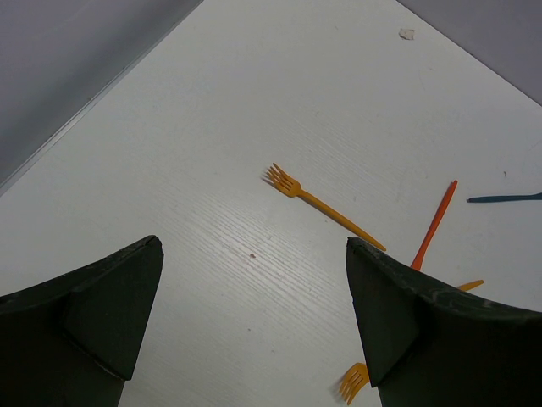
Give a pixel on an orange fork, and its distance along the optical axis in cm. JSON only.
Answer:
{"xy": [320, 206], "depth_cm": 41.1}

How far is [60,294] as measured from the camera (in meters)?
0.081

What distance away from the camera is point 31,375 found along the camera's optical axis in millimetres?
69

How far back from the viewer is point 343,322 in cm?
38.0

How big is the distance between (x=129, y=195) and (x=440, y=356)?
1.164ft

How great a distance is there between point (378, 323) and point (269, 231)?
286 millimetres

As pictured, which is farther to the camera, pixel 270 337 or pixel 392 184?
pixel 392 184

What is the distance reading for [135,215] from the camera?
1.187 ft

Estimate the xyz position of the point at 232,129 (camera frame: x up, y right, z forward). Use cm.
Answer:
(9.7, -4.0, 41.5)

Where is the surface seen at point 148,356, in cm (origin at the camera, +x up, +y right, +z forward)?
(-14.9, -11.5, 32.8)

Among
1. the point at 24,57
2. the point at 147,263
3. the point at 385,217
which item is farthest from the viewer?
the point at 385,217

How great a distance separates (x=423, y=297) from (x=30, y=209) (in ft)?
1.261

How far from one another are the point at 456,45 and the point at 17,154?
0.652 meters

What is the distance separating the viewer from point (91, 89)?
1.312 feet

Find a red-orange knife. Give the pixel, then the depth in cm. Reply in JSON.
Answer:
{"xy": [434, 225], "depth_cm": 44.2}

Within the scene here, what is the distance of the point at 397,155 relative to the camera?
0.460 meters

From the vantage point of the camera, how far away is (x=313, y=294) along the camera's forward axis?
38.1cm

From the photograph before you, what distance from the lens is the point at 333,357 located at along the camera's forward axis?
0.367 metres

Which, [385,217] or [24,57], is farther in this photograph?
[385,217]
